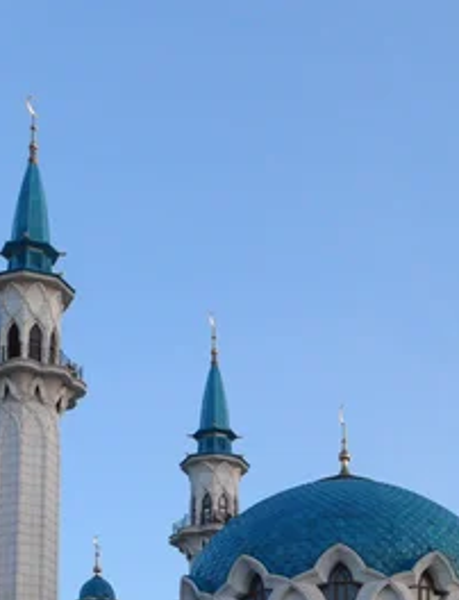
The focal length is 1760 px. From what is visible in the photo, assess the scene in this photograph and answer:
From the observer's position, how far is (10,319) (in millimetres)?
56232

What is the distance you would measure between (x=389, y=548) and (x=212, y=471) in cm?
1550

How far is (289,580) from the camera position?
182 ft

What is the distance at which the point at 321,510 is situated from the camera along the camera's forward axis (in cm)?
5765

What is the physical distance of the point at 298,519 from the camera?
5748cm

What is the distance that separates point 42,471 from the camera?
54.6 meters

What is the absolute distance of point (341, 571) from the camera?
55.6 metres

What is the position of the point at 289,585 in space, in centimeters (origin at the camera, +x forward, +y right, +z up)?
(5531, 189, -900)

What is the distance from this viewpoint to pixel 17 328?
55982 mm

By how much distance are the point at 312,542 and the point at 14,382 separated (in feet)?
35.1

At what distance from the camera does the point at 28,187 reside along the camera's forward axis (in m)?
58.4

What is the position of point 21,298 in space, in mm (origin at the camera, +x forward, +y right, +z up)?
(56164, -6547, 17)

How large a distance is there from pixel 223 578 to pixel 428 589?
6790 mm

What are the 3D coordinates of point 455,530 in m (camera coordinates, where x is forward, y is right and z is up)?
(57.83, 7.48, -7.62)

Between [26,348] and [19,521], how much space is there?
18.3ft

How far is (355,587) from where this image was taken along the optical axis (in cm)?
5530
